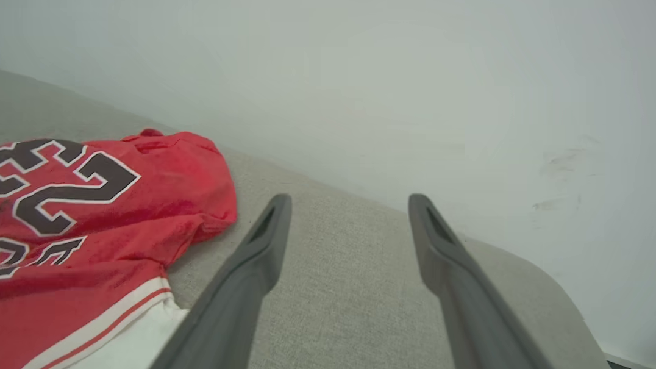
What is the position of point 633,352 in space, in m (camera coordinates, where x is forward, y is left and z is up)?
(0.639, -0.746, -0.412)

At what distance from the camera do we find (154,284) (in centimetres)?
22.2

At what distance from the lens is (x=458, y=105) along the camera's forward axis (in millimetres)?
516

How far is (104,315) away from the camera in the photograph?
8.12 inches

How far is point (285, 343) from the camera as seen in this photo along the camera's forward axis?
22.6 centimetres

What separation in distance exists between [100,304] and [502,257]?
470 mm

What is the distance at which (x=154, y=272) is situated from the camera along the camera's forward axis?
23.0 centimetres

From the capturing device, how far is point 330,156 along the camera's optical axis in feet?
2.08

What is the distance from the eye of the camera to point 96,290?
0.21 m

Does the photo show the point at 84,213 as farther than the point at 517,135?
No

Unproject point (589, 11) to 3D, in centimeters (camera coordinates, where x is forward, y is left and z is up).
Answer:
(40.2, -38.9, 25.9)

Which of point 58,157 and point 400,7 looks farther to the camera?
point 400,7

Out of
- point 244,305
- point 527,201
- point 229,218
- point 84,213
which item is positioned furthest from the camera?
point 527,201

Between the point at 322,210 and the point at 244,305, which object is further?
the point at 322,210

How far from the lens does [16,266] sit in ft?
0.73

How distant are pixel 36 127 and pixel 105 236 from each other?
0.849 feet

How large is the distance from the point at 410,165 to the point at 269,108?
0.31 m

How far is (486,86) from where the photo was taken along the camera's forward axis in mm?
489

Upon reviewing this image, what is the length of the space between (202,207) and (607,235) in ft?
2.37

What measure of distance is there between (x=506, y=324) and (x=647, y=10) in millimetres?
605

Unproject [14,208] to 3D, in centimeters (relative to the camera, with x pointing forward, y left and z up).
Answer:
(22.5, 23.5, -1.8)

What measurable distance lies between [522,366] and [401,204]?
595mm

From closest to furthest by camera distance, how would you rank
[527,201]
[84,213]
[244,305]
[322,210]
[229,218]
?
1. [244,305]
2. [84,213]
3. [229,218]
4. [322,210]
5. [527,201]
